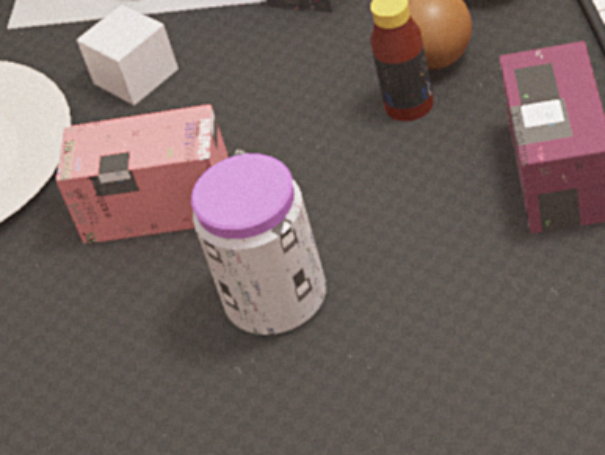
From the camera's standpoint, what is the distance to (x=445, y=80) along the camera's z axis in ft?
4.439

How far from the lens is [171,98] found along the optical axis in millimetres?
1410

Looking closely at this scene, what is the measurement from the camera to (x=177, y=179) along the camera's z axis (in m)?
1.247

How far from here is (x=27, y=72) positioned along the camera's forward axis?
1.448 metres

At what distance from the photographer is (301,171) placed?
1.311m

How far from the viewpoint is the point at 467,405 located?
1114 mm

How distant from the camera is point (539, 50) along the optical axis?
1238mm
